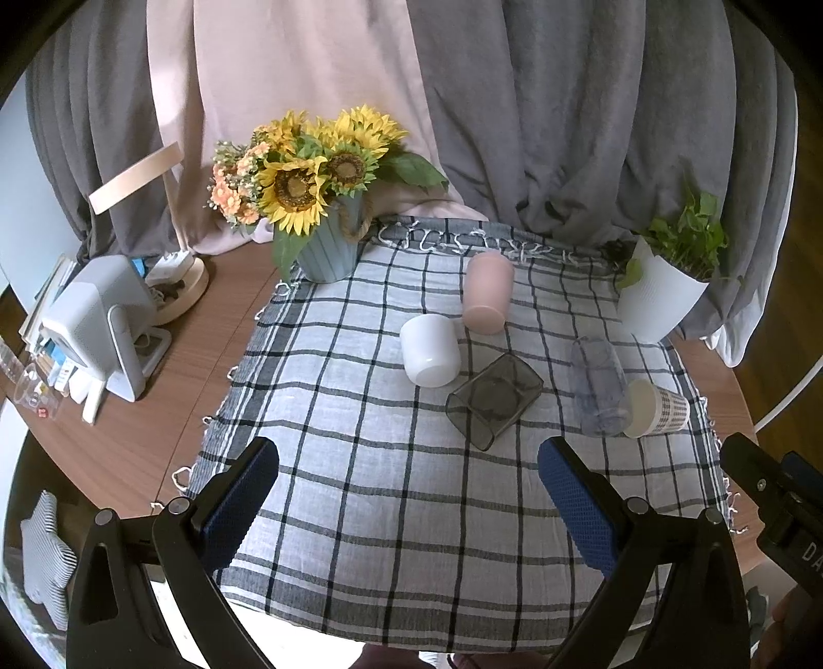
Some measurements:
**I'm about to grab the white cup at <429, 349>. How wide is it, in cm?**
6.3 cm

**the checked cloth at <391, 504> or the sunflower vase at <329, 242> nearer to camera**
the checked cloth

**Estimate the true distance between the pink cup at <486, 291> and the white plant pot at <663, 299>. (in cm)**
27.9 cm

